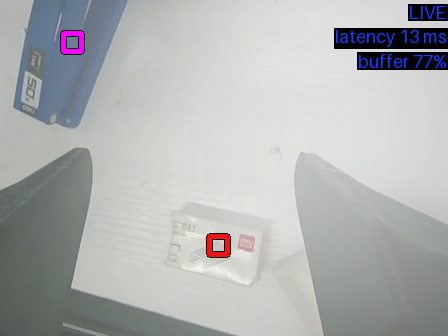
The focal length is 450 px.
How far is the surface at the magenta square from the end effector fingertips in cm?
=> around 14.3 cm
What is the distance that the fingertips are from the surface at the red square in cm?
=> around 10.7 cm
